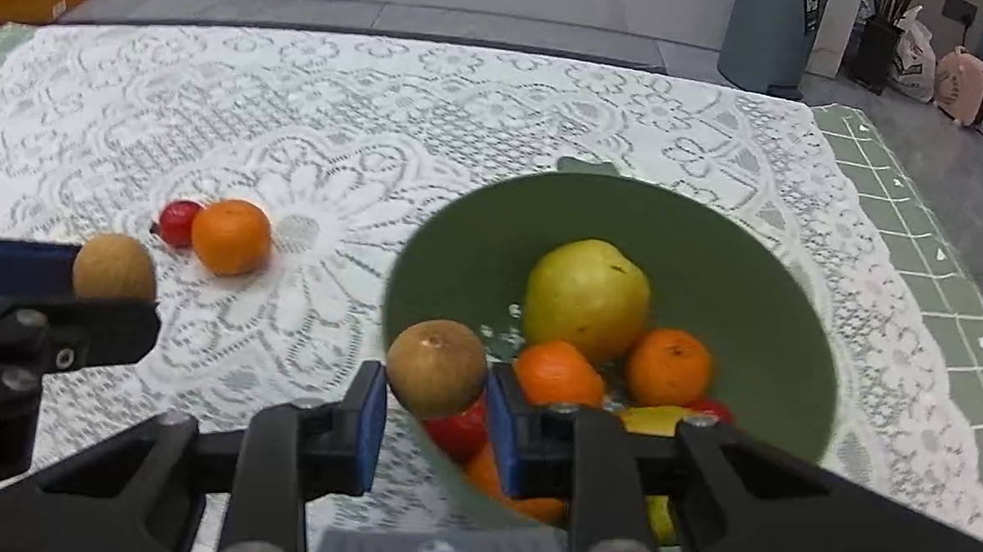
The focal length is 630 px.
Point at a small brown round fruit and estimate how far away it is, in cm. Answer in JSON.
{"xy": [436, 359], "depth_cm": 14.4}
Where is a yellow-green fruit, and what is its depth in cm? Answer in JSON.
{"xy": [588, 299], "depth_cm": 28.6}
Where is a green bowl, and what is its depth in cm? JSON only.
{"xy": [718, 284], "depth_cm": 29.9}
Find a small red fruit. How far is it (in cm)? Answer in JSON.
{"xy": [172, 227], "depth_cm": 36.5}
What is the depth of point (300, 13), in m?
1.706
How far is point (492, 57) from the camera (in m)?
0.597
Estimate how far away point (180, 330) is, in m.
0.328
